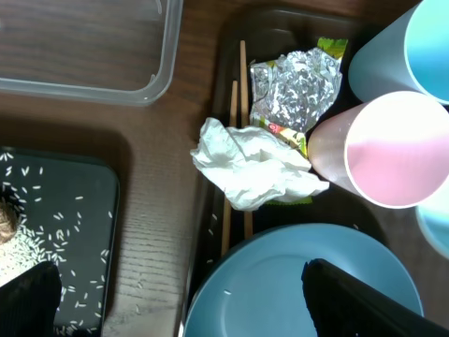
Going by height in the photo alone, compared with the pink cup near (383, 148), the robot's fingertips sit lower.
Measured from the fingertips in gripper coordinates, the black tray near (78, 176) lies 95 mm left, 55 mm down and 174 mm forward.
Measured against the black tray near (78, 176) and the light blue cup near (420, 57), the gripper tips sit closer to the black tray.
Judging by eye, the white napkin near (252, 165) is 247 mm from the camera.
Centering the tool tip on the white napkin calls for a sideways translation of 56 mm right.
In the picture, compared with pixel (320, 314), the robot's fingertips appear higher.
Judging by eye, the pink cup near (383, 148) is 247 mm from the camera.
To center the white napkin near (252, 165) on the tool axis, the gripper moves 56 mm right and 34 mm down.
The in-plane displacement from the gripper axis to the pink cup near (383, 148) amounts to 164 mm right and 21 mm down.
